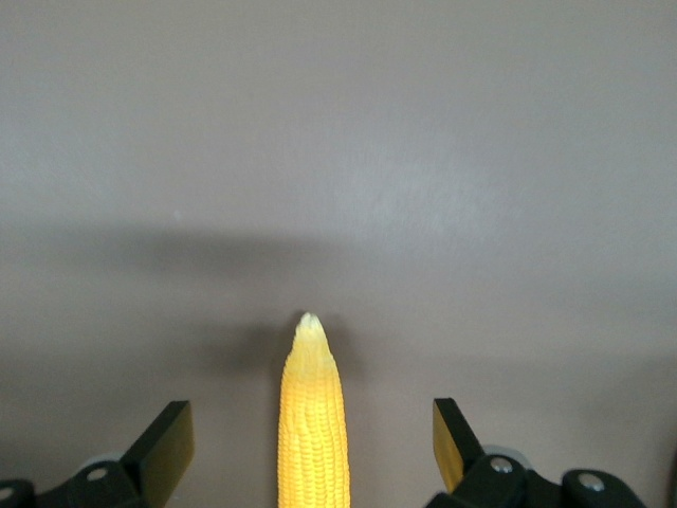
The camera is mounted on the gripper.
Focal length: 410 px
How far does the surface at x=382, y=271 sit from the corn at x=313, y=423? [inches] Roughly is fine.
4 inches.

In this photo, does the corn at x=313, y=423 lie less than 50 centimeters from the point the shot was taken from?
Yes.

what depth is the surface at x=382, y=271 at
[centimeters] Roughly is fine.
30 centimeters.

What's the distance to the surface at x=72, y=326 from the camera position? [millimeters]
290 millimeters.

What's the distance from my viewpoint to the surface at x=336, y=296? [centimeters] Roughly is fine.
30 centimeters.

